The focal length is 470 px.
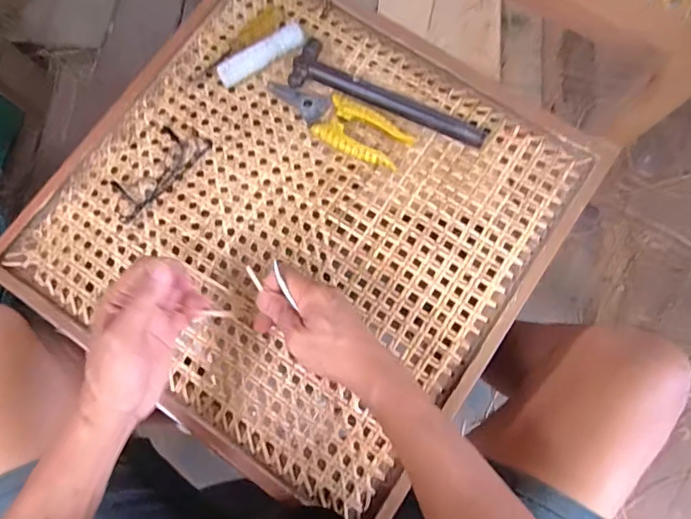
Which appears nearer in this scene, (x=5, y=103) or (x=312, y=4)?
(x=312, y=4)

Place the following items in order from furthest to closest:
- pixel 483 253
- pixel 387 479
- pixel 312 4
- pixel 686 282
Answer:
pixel 686 282, pixel 312 4, pixel 483 253, pixel 387 479

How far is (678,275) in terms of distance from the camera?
0.934m

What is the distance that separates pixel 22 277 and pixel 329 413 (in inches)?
13.66

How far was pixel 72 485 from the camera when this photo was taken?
30.9 cm

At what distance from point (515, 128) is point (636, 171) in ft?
2.205

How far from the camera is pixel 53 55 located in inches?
42.32

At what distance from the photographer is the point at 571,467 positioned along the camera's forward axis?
0.410m

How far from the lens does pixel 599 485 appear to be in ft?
1.326

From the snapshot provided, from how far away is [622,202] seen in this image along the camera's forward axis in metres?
0.982

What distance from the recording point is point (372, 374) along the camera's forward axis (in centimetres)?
36.2

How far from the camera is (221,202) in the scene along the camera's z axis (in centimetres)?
48.9

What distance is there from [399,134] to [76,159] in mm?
350

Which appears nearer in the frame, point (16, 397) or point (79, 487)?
point (79, 487)

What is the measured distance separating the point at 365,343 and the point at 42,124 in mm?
1075

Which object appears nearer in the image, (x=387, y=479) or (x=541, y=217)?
(x=387, y=479)

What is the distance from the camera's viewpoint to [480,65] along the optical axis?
105.8 cm

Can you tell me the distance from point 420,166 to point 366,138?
66mm

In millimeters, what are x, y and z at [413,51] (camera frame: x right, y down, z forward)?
(77, -234, 528)

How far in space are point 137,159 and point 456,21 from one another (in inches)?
33.87

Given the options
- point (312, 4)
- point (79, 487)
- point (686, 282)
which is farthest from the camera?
point (686, 282)

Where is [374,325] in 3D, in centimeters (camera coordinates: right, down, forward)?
(2.8, 6.6, 46.1)

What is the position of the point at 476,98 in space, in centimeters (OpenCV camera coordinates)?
(14.4, -17.7, 51.5)
